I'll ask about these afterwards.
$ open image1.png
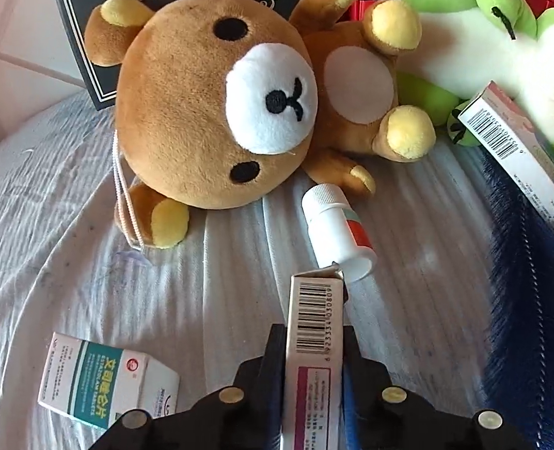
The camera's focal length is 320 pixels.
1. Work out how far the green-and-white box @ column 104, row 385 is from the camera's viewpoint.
10.1cm
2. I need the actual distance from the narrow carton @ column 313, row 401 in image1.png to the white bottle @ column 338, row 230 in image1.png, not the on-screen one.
8.2cm
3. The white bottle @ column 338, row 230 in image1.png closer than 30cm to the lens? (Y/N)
Y
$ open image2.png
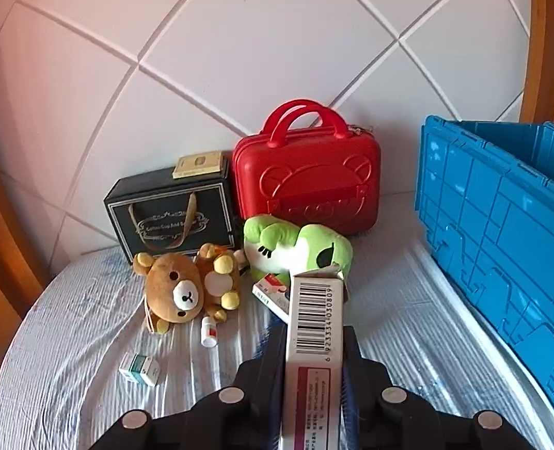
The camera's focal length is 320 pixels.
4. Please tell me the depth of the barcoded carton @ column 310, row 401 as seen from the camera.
8.5cm
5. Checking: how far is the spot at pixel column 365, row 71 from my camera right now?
67.3cm
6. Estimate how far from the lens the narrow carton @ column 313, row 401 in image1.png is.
8.5cm
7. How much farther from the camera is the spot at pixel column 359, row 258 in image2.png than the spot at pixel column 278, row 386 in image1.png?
56.6cm
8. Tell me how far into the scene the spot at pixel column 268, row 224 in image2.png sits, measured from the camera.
54.1cm
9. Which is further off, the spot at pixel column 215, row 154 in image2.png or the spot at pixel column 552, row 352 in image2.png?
the spot at pixel column 215, row 154 in image2.png
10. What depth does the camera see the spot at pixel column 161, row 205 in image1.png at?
16.5cm
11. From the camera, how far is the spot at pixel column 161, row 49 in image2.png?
57.3cm
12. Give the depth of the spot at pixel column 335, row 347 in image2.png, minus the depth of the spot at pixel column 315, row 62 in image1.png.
-5.7cm
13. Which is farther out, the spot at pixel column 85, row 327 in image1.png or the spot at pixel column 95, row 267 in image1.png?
the spot at pixel column 95, row 267 in image1.png
